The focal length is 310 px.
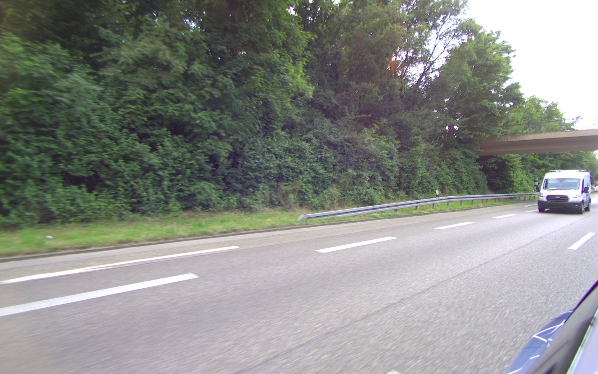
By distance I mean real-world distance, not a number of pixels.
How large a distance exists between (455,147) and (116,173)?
27.7 m

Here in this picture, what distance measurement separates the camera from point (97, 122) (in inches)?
331

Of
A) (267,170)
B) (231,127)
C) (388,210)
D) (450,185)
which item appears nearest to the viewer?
(231,127)

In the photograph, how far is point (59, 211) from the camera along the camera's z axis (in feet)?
27.5

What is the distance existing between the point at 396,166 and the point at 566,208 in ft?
30.7

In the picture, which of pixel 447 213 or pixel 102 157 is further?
pixel 447 213

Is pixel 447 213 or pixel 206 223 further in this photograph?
pixel 447 213

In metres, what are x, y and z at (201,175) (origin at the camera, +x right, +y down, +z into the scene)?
(-3.34, -0.29, 11.11)

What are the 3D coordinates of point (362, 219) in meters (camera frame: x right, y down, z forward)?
(2.78, 1.46, 12.80)

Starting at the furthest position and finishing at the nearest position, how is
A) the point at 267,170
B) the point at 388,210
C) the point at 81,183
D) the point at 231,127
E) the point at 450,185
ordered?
the point at 450,185
the point at 388,210
the point at 267,170
the point at 231,127
the point at 81,183

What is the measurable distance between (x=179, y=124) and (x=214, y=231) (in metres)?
4.61

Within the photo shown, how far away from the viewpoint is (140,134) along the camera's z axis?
10.6 m

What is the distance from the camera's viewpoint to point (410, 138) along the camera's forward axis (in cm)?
2258

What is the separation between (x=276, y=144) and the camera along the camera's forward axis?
46.5 ft

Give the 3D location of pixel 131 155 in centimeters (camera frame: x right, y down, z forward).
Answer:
(-512, -85, 970)

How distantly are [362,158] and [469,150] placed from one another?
1543 cm

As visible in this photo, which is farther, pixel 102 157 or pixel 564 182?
pixel 564 182

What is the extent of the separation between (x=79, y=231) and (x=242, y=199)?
5819mm

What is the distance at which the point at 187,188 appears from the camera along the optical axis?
11.0 meters

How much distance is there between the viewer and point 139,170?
9651 millimetres

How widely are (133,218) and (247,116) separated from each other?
5626mm

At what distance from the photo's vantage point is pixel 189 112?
35.5ft

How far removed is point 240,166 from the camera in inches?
503
